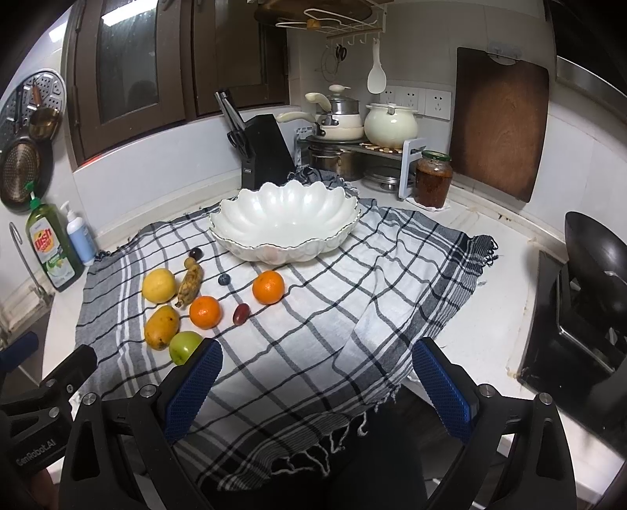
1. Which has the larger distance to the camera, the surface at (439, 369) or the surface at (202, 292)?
surface at (202, 292)
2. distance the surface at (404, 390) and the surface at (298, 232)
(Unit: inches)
13.6
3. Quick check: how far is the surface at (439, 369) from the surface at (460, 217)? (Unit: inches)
23.9
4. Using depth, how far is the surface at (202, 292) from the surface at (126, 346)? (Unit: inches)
6.1
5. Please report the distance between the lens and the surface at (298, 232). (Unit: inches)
18.8
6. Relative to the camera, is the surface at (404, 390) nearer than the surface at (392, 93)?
Yes.
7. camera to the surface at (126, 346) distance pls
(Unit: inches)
10.2
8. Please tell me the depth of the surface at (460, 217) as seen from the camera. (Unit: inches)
21.8
